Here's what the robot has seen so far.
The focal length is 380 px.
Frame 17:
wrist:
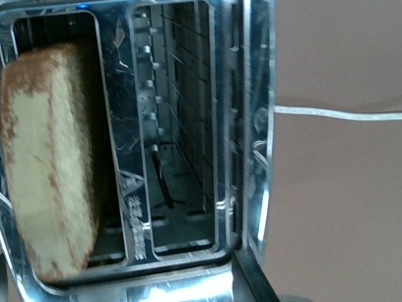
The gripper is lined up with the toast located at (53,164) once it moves 2.6 cm left and 4.3 cm up.
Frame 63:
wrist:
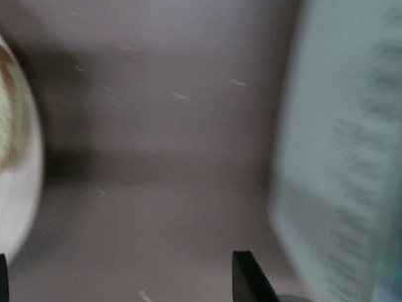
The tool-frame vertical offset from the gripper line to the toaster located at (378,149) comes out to 4.7 cm up.
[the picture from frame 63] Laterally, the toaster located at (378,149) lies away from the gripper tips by 11.0 cm right.
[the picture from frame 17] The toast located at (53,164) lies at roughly 15.1 cm from the camera.
